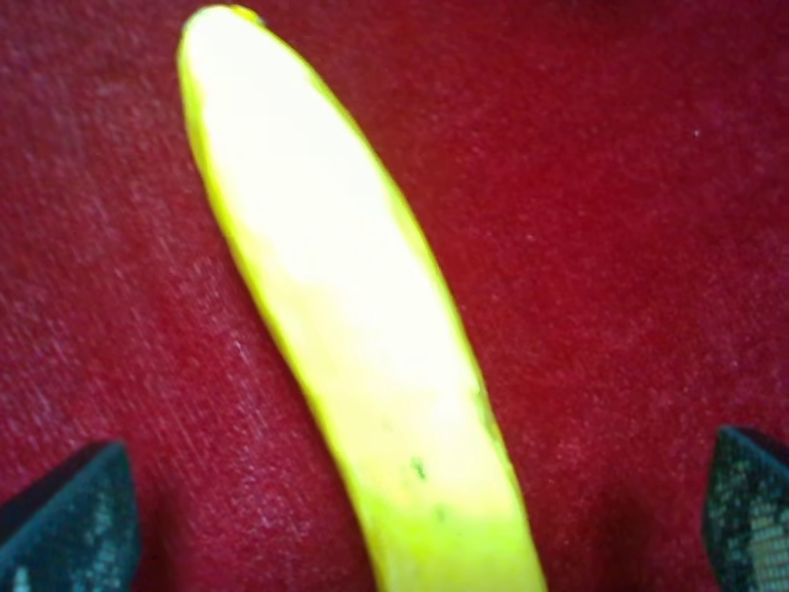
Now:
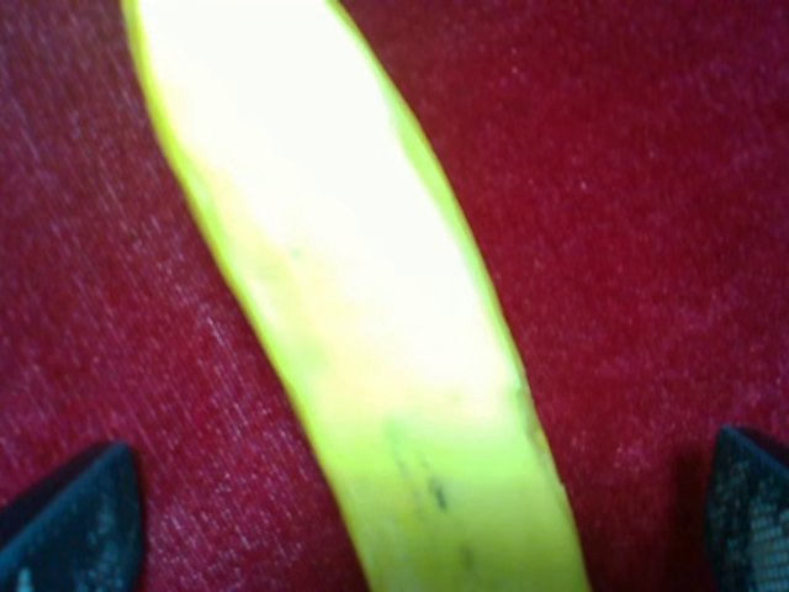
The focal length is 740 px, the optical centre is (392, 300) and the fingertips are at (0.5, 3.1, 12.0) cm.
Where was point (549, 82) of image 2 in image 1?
[502, 157]
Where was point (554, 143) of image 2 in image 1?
[506, 204]
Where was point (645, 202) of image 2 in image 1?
[577, 250]
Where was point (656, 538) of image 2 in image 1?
[591, 516]
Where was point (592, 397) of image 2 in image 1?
[538, 402]
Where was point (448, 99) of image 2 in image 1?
[424, 171]
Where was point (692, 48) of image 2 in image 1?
[611, 130]
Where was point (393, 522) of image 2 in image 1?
[386, 491]
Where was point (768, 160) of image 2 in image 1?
[673, 217]
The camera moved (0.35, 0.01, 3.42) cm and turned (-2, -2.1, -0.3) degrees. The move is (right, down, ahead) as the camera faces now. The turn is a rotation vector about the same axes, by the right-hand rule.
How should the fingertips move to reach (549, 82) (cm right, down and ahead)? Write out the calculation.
Same point in image 1: (502, 157)
Lens distortion: small
Without the rotation = (502, 157) rotated by (2, 2.1, 0.3) degrees = (532, 130)
Shift in y = 130 − 82 = 48 px
Pixels from centre = 130 − 300 = -170 px
Depth = (focal length × move down − pixels from centre × move ahead) / shift = (740 × 0.01 − (-170) × 3.42) / 48 = (7.4 − (-581.4)) / 48 = 588.8 / 48 = 12.3 cm
Right of the camera = (x − centre x) × depth / focal length = (549 − 392) × 12.3 / 740 = 2.6 cm
Down from the camera = (y − centre y) × depth / focal length = (82 − 300) × 12.3 / 740 = -3.6 cm
Offset = (right, down, depth) − fingertips = (2.6, -3.6, 12.3) − (0.5, 3.1, 12.0) = (2.1, -6.7, 0.3) cm
Would the fingertips close on that exact spot? no
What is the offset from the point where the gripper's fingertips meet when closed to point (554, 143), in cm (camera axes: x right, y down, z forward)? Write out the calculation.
Same point in image 1: (506, 204)
Lens distortion: small
Without the rotation = (506, 204) rotated by (2, 2.1, 0.3) degrees = (535, 178)
Shift in y = 178 − 143 = 35 px
Pixels from centre = 178 − 300 = -122 px
Depth = (focal length × move down − pixels from centre × move ahead) / shift = (740 × 0.01 − (-122) × 3.42) / 35 = (7.4 − (-417.24)) / 35 = 424.64 / 35 = 12.1 cm
Right of the camera = (x − centre x) × depth / focal length = (554 − 392) × 12.1 / 740 = 2.6 cm
Down from the camera = (y − centre y) × depth / focal length = (143 − 300) × 12.1 / 740 = -2.6 cm
Offset = (right, down, depth) − fingertips = (2.6, -2.6, 12.1) − (0.5, 3.1, 12.0) = (2.1, -5.7, 0.1) cm
Would the fingertips close on that exact spot? no
